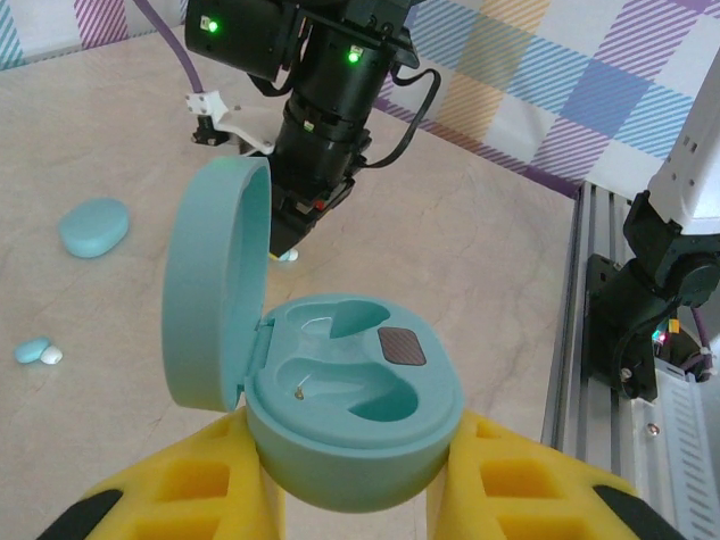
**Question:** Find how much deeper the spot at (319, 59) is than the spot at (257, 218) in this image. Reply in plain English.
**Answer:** 18 centimeters, approximately.

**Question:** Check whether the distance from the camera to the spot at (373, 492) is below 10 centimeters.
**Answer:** Yes.

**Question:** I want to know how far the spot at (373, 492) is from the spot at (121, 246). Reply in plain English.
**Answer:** Somewhere around 39 centimeters.

